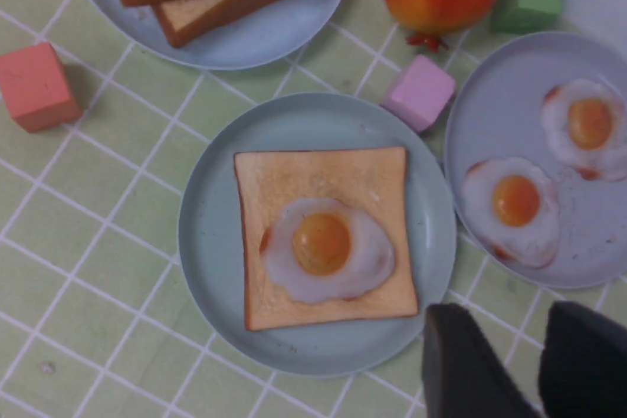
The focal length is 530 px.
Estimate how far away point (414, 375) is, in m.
0.09
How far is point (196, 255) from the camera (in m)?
0.34
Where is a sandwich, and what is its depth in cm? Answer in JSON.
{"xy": [322, 197], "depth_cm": 34.3}
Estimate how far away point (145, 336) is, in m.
0.34
